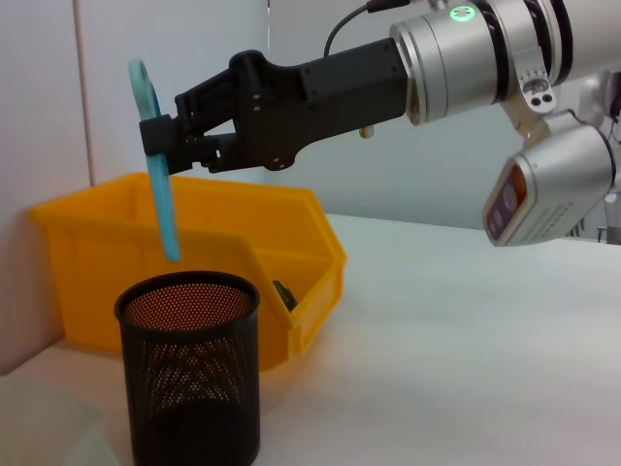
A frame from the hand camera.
Find the distance between pixel x=434, y=59 and the camera. No need to be exact. Spell it out.
Answer:
Thirty-one centimetres.
What is the distance between the camera and pixel x=223, y=315? No need to be exact. Spell it out.
Answer:
Thirty-eight centimetres.
Next, the distance between pixel x=223, y=315 and pixel x=434, y=59. No need to be exact. Spell it out.
Answer:
Twenty centimetres.
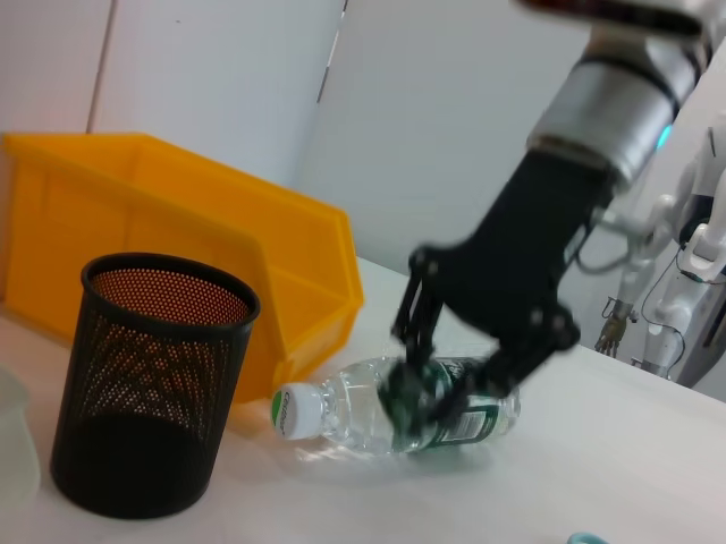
Find the distance between pixel x=131, y=27 and the camera. No need to be exact. Spell it out.
Answer:
Fifty centimetres.
What is the distance between the camera and pixel x=354, y=146? No need to be exact. Spell it out.
Answer:
Eighty-six centimetres.
Next, the distance between pixel x=129, y=164 and pixel x=354, y=146. No need to be exact. Spell it out.
Answer:
Thirty-seven centimetres.
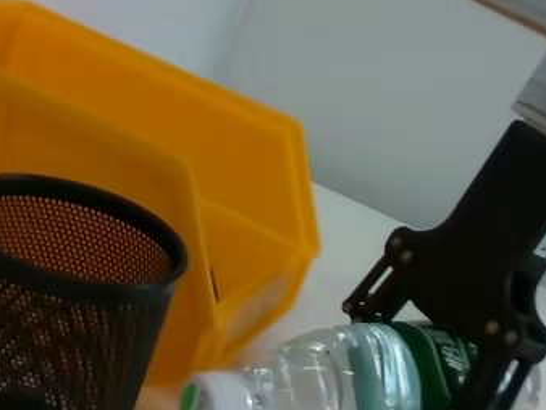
Find the distance between pixel x=210, y=26 and the camera. No need to be exact. Spell it out.
Answer:
Eighty-four centimetres.
What is the distance between the camera and pixel x=176, y=134? No need to be exact. Spell it out.
Answer:
Fifty-three centimetres.
Next, the distance between pixel x=488, y=120 and pixel x=176, y=134. No need to be exact. Spell it out.
Answer:
Thirty-eight centimetres.
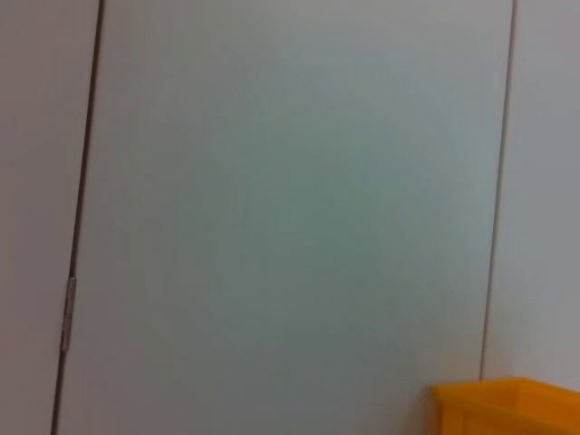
Find the distance between pixel x=286, y=233 and the camera. No need to be exact. Spell it out.
Answer:
Forty-two centimetres.
What is the distance between the camera and pixel x=83, y=294? No need to be exact. Spell it out.
Answer:
Thirty-five centimetres.
Next, the distance between pixel x=286, y=233 and pixel x=81, y=56. No need to be exact. Spell it out.
Answer:
Nineteen centimetres.
